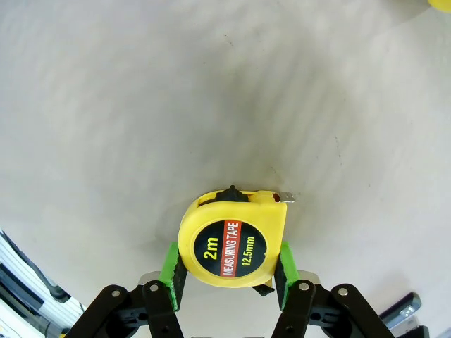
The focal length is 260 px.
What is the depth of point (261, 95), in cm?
12.0
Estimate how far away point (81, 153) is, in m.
0.138
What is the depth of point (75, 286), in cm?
19.7
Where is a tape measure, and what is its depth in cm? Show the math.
Location: (230, 234)
Opposite edges: (179, 230), (280, 242)
Size in pixels = √((280 - 179)² + (242 - 230)²) = 102 px
Physical size ≈ 5.0 cm
Depth = focal length × physical size / size in pixels = 260 × 5.0 / 102 = 12.7 cm
